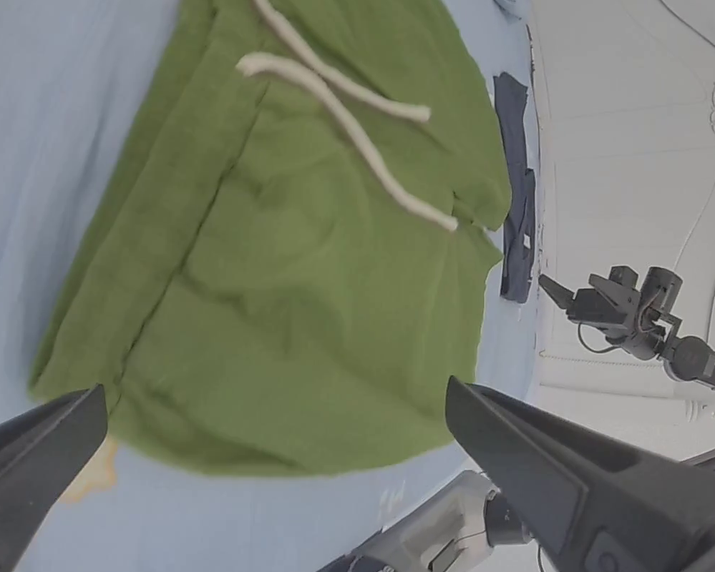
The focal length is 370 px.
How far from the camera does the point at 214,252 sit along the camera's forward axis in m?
0.136

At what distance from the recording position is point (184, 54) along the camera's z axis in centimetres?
12.0

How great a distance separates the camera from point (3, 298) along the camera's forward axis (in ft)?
0.307

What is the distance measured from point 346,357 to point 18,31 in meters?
0.224

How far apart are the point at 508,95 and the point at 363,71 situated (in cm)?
56.5

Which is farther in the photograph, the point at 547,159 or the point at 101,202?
the point at 547,159

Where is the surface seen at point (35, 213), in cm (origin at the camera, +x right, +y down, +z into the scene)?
(-11.3, -2.1, 9.9)

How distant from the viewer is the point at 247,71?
0.139 metres

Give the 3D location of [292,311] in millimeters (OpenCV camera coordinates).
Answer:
(-30, 12, 176)

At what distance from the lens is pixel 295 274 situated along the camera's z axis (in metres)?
0.164

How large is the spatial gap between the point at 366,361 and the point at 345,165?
0.123 m

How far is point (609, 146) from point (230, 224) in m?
1.124

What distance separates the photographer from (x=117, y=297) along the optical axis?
0.112 meters

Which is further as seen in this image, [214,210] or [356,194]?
[356,194]

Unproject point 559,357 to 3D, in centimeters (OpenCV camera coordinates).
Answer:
(53.7, 20.3, 96.9)

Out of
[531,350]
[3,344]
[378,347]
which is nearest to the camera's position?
[3,344]

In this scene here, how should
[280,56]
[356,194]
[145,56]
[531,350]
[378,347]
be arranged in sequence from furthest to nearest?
[531,350] → [378,347] → [356,194] → [280,56] → [145,56]

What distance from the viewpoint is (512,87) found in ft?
2.200

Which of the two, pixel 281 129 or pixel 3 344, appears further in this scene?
pixel 281 129

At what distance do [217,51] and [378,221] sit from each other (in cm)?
13.7

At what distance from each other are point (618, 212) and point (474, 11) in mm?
661

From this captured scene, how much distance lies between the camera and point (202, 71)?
0.125 metres

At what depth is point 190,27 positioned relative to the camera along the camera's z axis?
121 millimetres
